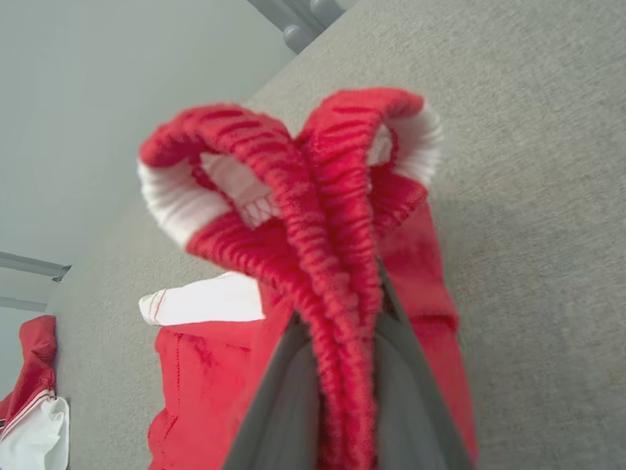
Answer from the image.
- For this photo, is the spot at (84,281) or the ribbed elastic waistband @ (333,214) closer to the camera?
- The ribbed elastic waistband @ (333,214)
- how far away is the spot at (257,157) from the ribbed elastic waistband @ (333,214)
- ~1.9 centimetres
- I need to know if the spot at (257,157) is closer than 16 centimetres to the camera. Write 1 for yes and 0 for no.
- 1
- How far into the scene is the spot at (344,243), counting from the camera?
- ~7.7 centimetres
